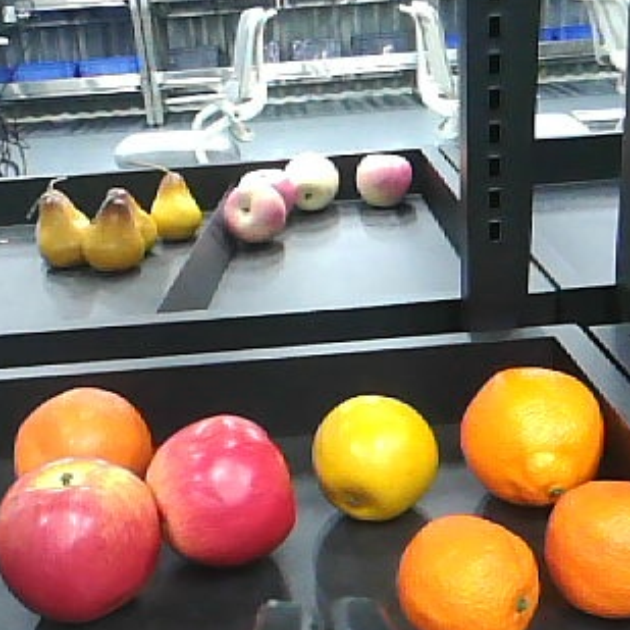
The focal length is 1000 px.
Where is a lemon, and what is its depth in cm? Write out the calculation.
Position in the image: (374, 445)
Edge pixels: (312, 457), (437, 457)
Size in the image = 437 - 312 = 125 px
True size ≈ 8.4 cm
Distance from the camera = focal length × true size / size in the image = 1000 × 8.4 / 125 = 67.2 cm
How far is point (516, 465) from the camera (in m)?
0.66
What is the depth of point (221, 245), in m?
1.30
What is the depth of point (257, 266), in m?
1.28
